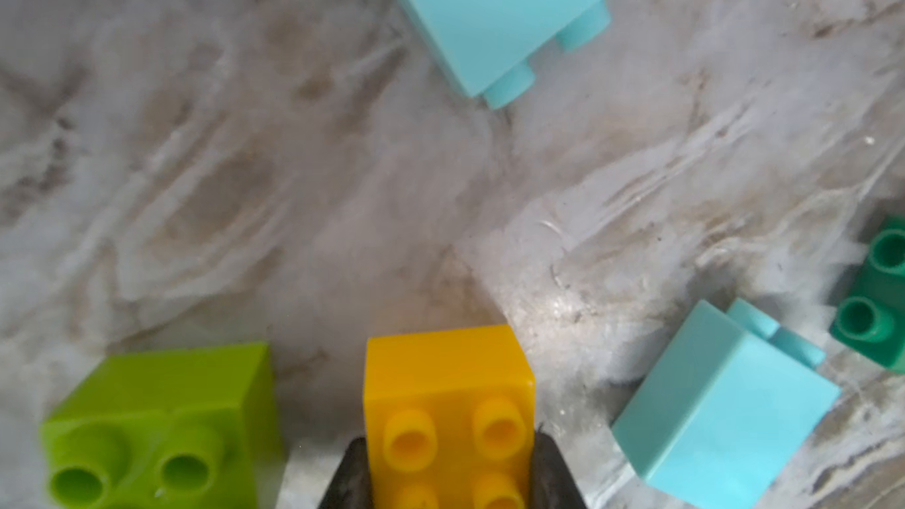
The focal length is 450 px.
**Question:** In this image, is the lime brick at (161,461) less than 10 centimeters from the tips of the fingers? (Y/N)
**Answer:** Y

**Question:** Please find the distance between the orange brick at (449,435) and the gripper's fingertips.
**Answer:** Around 0.7 inches, I'd say.

